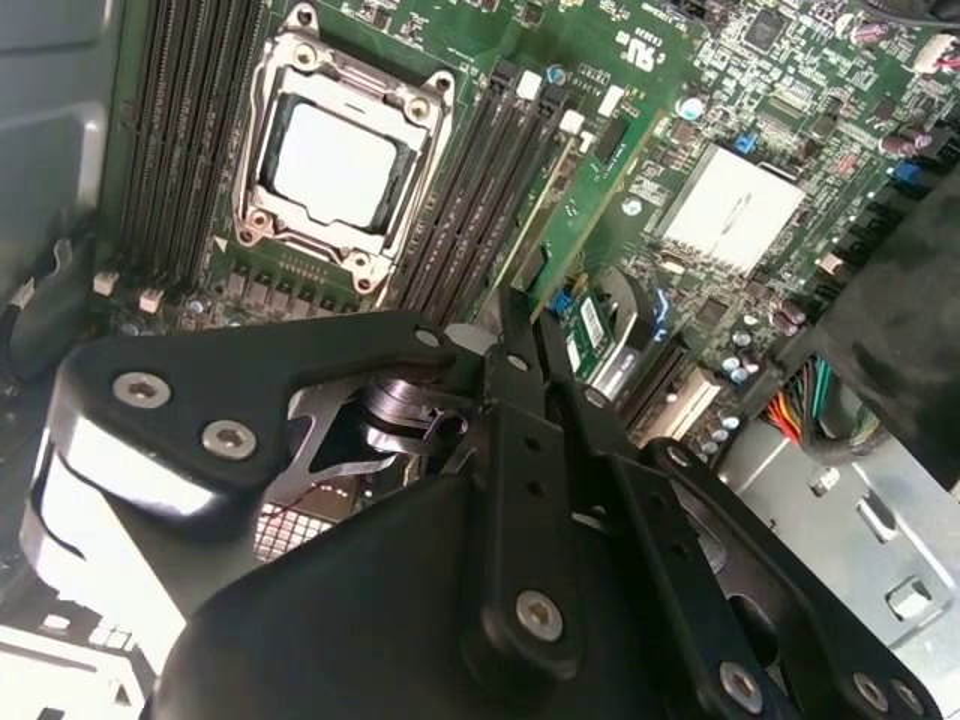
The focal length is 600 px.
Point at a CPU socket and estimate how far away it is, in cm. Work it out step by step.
Position in the image: (345, 141)
Opposite edges: (293, 248), (369, 66)
Span in the image = sqrt((369 - 293)^2 + (248 - 66)^2) = 197 px
Real span ≈ 8.3 cm
Depth = focal length * real span / span in the image = 600 * 8.3 / 197 = 25.3 cm
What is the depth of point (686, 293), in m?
0.28
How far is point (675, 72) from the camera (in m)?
0.23
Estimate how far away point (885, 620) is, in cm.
20.8
